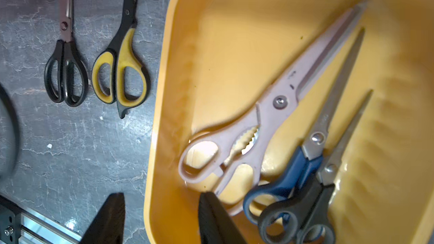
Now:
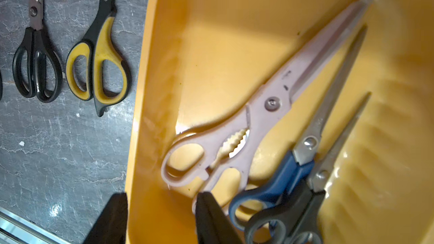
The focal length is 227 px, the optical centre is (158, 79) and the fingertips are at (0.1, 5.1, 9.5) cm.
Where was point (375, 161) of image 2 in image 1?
[380, 155]
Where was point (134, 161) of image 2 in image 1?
[154, 161]
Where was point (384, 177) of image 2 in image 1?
[391, 169]
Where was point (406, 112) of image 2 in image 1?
[406, 105]
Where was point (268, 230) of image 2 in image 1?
[281, 225]
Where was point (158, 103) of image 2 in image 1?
[174, 104]
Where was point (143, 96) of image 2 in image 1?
[162, 99]
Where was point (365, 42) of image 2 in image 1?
[363, 43]
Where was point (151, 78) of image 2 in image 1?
[169, 82]
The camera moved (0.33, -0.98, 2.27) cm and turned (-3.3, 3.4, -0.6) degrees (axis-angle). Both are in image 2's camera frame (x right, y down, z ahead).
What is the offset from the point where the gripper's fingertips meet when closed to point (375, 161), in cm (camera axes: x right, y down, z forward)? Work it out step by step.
In image 1: (380, 155)
Lens distortion: small
With the camera's turn undone = (380, 155) rotated by (3.3, -3.4, 0.6) degrees = (351, 139)
Shift in x = 351 - 375 = -24 px
Pixels from centre = 351 - 158 = 193 px
Depth = (focal length × move right - pixels from centre × move ahead) / shift = (227 × 0.33 - 193 × 2.27) / (-24) = (74.91 - 438.11) / (-24) = -363.2 / (-24) = 15.1 cm
Right of the camera ≈ 14.5 cm
Down from the camera ≈ 5.2 cm
Offset = (right, down, depth) - fingertips = (14.5, 5.2, 15.1) - (0.1, 5.1, 9.5) = (14.4, 0.1, 5.6) cm
Would closing now pinch that exact spot? no
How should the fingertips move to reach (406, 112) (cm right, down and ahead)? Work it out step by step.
In image 1: (406, 105)
Lens distortion: small
With the camera's turn undone = (406, 105) rotated by (3.3, -3.4, 0.6) degrees = (377, 93)
Shift in x = 377 - 406 = -29 px
Pixels from centre = 377 - 158 = 219 px
Depth = (focal length × move right - pixels from centre × move ahead) / shift = (227 × 0.33 - 219 × 2.27) / (-29) = (74.91 - 497.13) / (-29) = -422.22 / (-29) = 14.6 cm
Right of the camera ≈ 16.1 cm
Down from the camera ≈ 2.0 cm
Offset = (right, down, depth) - fingertips = (16.1, 2.0, 14.6) - (0.1, 5.1, 9.5) = (16.0, -3.1, 5.1) cm
Would closing now pinch that exact spot? no
